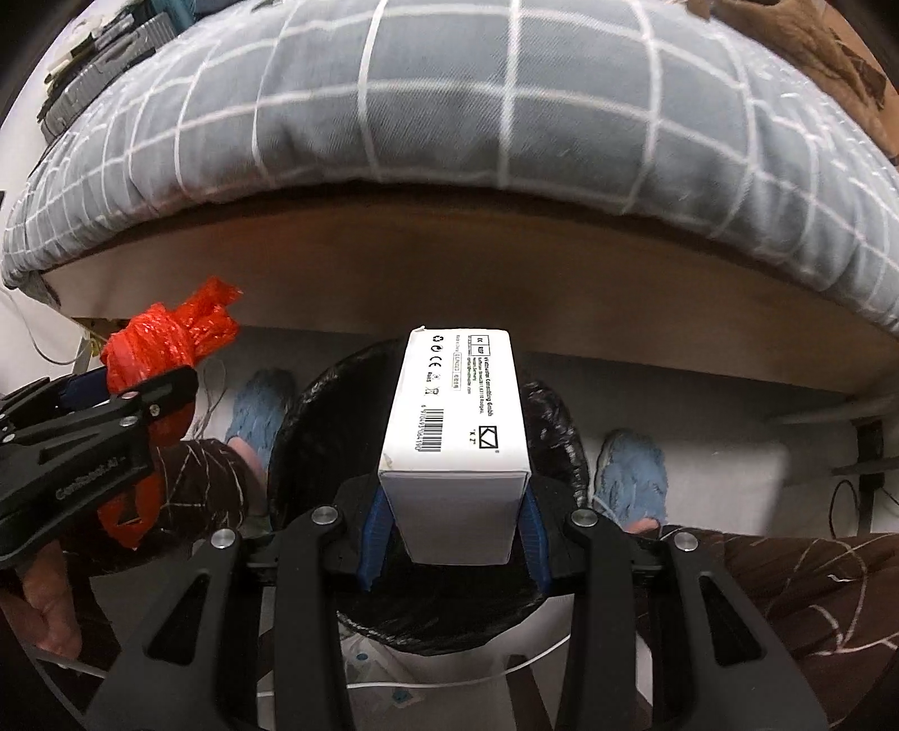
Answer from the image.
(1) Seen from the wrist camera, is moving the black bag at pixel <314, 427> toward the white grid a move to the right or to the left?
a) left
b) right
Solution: b
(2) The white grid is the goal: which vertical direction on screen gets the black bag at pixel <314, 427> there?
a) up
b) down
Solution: a
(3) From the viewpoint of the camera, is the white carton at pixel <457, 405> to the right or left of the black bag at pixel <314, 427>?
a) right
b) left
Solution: a
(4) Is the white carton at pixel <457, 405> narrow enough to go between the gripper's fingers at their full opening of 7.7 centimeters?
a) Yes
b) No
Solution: a
